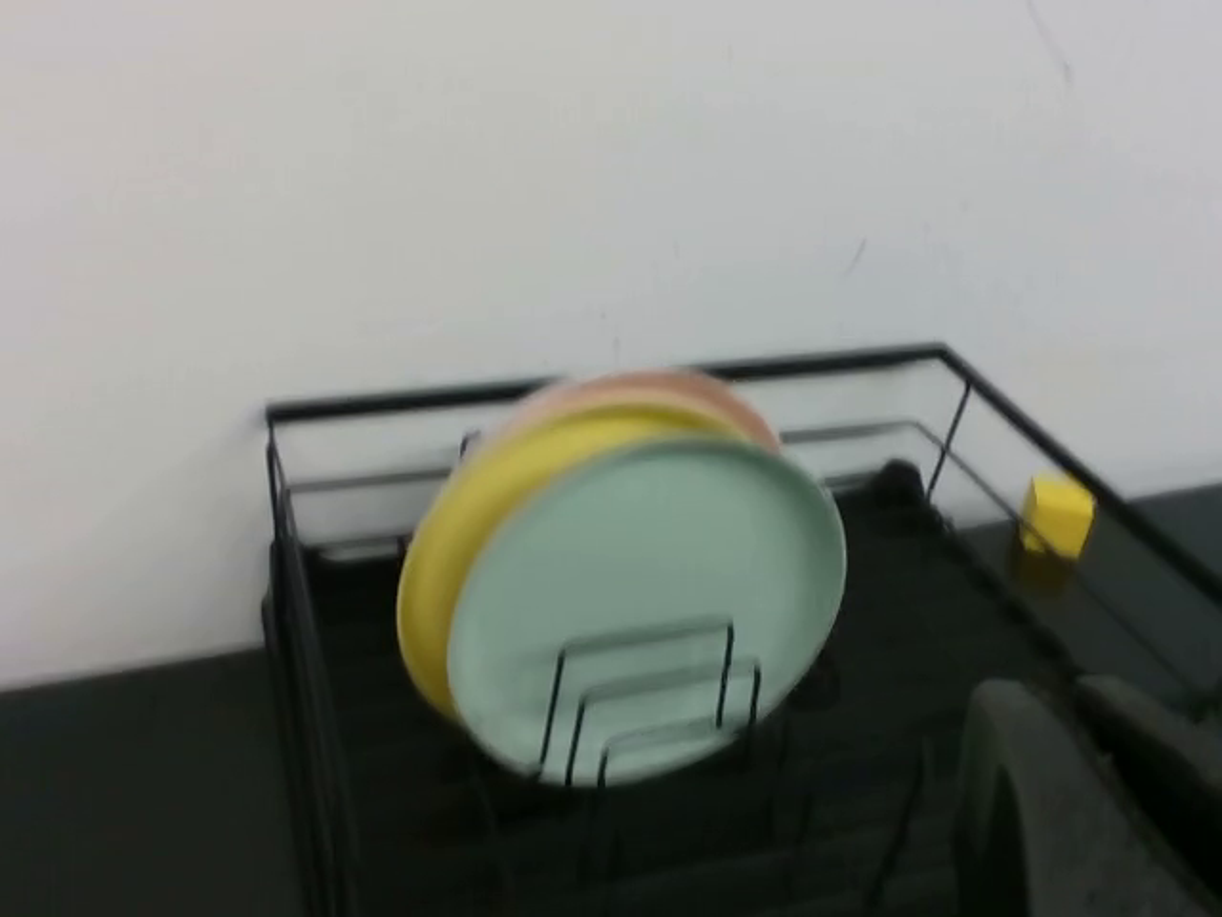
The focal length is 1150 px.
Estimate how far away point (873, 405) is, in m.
0.76
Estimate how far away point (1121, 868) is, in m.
0.08
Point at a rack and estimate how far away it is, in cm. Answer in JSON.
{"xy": [821, 810], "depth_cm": 57.6}
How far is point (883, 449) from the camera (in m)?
0.78
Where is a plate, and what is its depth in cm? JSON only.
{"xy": [673, 539], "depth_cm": 55.9}
